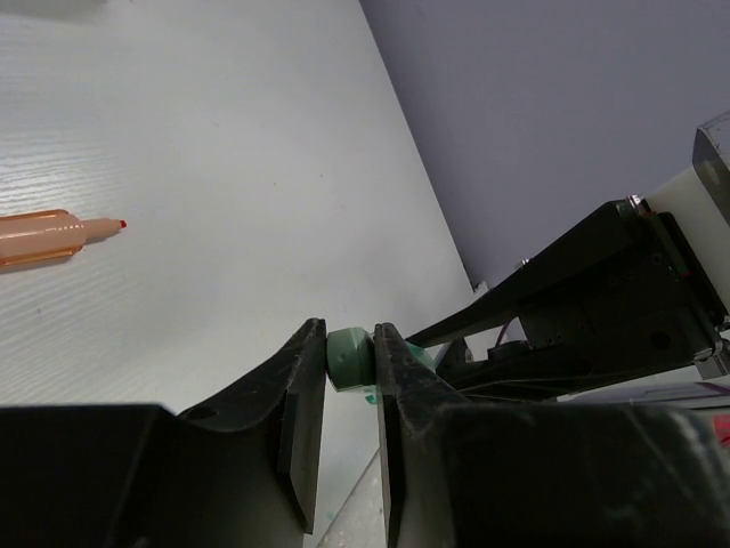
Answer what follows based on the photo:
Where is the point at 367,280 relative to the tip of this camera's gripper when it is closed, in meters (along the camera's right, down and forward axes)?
(0.005, -0.016, 0.375)

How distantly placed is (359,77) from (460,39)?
204 millimetres

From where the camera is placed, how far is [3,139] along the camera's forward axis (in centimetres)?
24.7

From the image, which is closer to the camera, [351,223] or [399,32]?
[351,223]

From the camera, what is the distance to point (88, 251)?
0.270 meters

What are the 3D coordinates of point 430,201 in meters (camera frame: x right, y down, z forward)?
(0.104, -0.132, 0.745)

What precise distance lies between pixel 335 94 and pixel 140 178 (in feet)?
1.085

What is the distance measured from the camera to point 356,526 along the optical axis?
0.393 meters

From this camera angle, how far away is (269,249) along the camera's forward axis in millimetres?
401

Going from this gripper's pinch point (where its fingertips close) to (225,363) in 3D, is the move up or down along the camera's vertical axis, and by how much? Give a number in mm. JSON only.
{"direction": "down", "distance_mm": 46}

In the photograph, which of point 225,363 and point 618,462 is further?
point 225,363

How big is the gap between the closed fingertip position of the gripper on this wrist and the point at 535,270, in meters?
0.097

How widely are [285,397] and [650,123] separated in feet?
2.461

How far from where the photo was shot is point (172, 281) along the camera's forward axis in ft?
1.027

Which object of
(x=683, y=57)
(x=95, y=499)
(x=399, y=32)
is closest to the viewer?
(x=95, y=499)

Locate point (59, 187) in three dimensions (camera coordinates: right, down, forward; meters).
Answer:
(-0.185, -0.056, 0.265)

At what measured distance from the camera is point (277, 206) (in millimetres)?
425

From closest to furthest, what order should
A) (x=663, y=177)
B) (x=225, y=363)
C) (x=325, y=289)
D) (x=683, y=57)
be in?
(x=225, y=363) < (x=325, y=289) < (x=683, y=57) < (x=663, y=177)

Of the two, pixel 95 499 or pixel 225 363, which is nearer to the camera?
pixel 95 499

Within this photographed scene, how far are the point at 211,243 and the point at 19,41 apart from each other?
0.166m

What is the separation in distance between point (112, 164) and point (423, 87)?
1.967 feet

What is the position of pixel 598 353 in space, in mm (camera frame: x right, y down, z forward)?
(95, 30, 182)

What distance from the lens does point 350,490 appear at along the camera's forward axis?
15.64 inches

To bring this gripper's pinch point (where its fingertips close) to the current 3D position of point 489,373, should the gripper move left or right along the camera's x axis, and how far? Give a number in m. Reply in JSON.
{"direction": "right", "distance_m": 0.062}

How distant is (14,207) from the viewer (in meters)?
0.243

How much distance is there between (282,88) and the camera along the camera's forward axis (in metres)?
0.478

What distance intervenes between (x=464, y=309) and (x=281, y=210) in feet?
0.855
